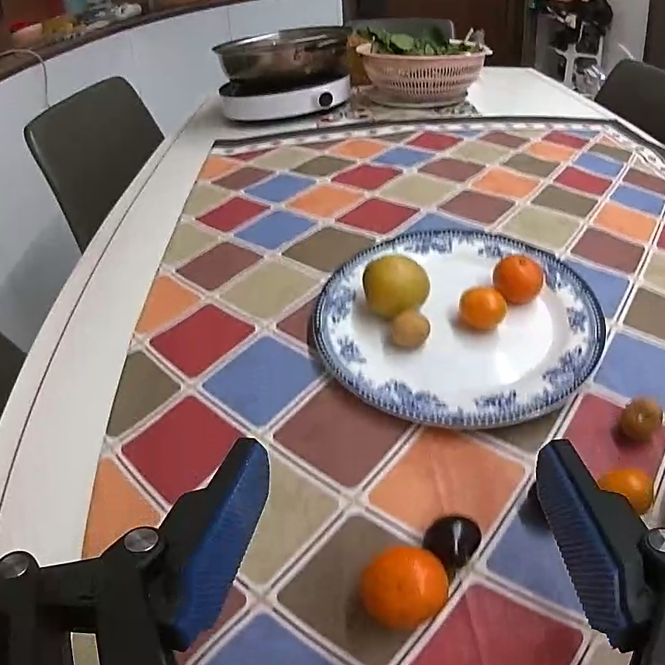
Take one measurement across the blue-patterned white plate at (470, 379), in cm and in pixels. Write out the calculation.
True size ≈ 21.3 cm
Opposite edges: (317, 305), (602, 351)
Apparent size = √((602 - 317)² + (351 - 305)²) = 289 px
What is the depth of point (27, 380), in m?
0.314
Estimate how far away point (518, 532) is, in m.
0.234
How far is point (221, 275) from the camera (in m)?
0.420
